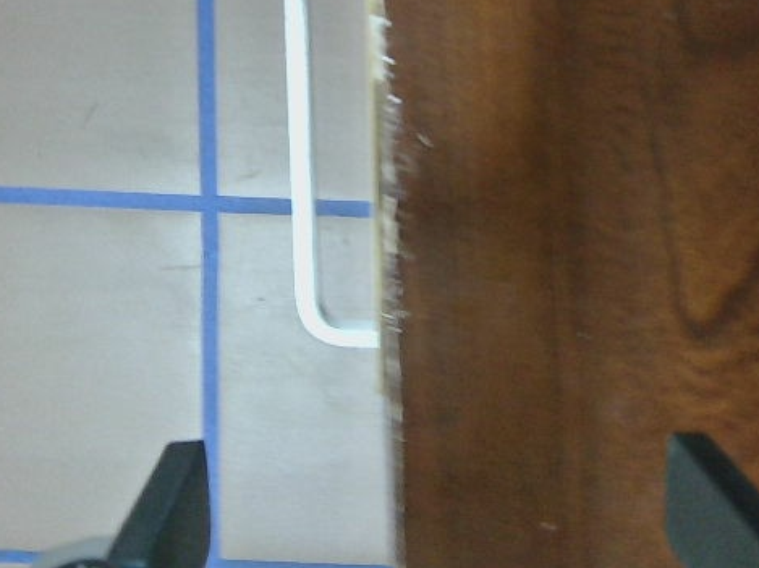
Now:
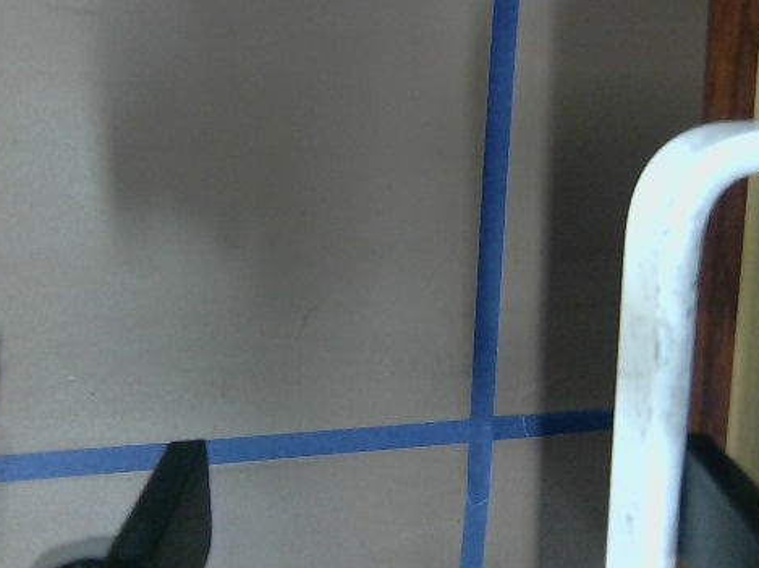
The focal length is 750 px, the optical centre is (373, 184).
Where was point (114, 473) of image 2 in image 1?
out of view
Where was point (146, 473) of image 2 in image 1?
out of view
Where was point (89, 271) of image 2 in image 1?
out of view
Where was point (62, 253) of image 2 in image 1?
out of view
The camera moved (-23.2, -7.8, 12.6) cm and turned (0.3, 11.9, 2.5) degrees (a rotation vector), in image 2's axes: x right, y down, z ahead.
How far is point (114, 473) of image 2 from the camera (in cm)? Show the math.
Match in image 1: out of view, so can't triangulate
Estimated depth: about 26.7 cm
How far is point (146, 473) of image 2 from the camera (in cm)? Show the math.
Match in image 1: out of view, so can't triangulate
Estimated depth: about 27.0 cm
